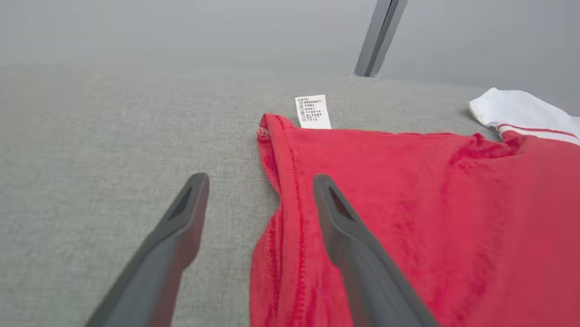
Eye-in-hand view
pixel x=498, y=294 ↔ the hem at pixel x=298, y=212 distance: 111 millimeters
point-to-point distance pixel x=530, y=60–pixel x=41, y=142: 943 millimeters
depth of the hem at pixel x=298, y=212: 157 millimeters
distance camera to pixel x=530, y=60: 691 millimeters
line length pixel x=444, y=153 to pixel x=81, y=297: 249 millimeters
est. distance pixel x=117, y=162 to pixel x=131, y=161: 10 millimeters
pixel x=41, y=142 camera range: 191 millimeters
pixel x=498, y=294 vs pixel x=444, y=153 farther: pixel x=444, y=153
